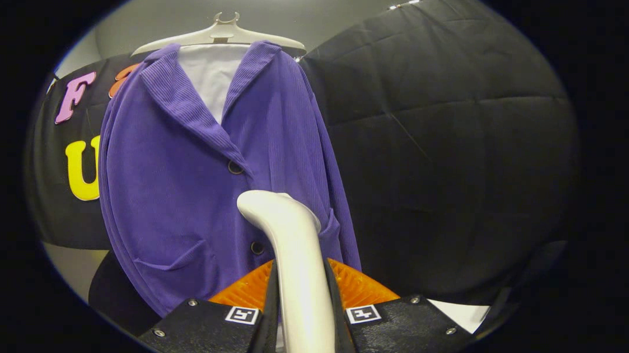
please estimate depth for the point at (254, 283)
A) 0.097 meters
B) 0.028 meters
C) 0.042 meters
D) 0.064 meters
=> A) 0.097 meters
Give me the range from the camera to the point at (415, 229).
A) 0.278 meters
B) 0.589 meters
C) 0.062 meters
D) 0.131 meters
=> B) 0.589 meters
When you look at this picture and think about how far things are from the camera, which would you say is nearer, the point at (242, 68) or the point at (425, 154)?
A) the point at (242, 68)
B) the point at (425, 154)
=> A) the point at (242, 68)
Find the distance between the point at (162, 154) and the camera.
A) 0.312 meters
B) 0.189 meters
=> B) 0.189 meters
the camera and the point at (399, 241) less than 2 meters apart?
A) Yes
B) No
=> A) Yes
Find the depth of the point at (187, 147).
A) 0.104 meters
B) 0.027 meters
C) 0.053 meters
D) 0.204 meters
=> D) 0.204 meters
